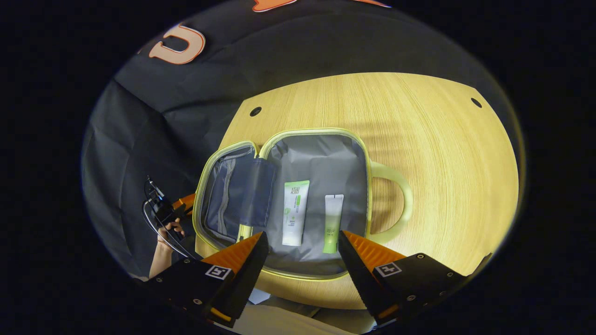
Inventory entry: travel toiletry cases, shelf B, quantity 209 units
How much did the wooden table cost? The photo doesn't show what the table cost, so I can't tell.
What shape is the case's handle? A curved loop
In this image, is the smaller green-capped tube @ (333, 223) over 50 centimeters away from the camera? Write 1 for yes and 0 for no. 0
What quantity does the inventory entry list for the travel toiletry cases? 209 units
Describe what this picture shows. An open case with a grey lining and yellow trim lies on a wooden table with two tubes inside, while a gripper's two jaws reach in from the bottom edge.
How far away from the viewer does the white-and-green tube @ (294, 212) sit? 28.7 centimeters
